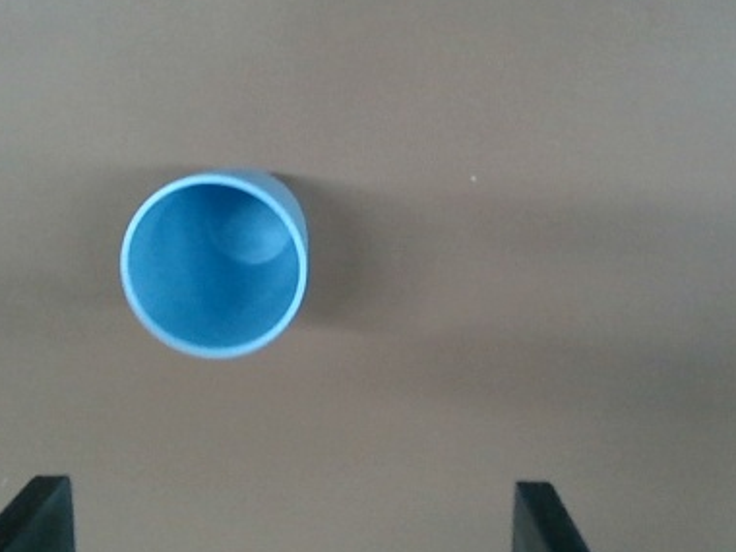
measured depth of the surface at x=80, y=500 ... 0.467 m.
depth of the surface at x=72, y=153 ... 0.408 m.
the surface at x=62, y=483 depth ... 0.149 m.
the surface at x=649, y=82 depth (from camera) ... 0.399 m.
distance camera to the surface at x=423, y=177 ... 0.413 m.
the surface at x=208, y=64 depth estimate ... 0.395 m.
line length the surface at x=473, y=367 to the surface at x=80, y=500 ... 0.255 m.
